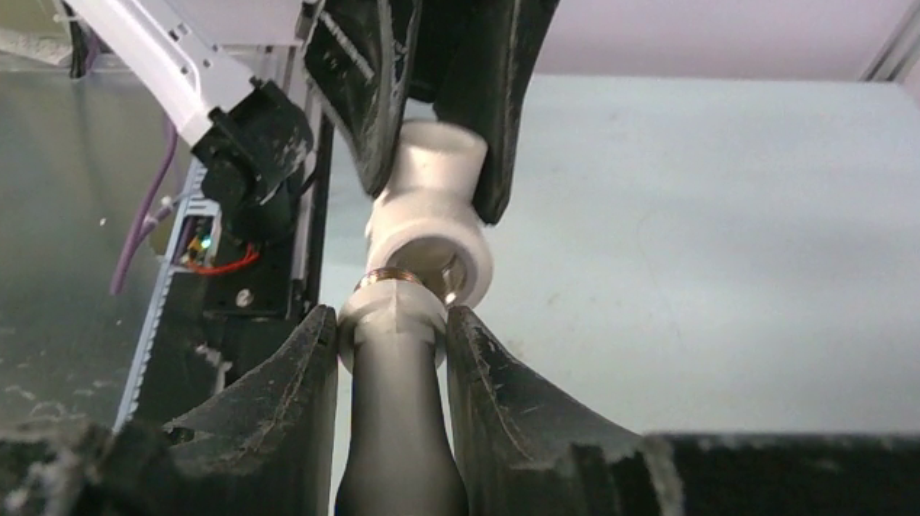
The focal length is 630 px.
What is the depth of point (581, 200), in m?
0.63
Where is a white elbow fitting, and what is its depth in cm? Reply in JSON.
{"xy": [422, 232], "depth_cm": 17.5}
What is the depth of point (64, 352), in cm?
50.6
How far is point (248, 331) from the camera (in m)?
0.52
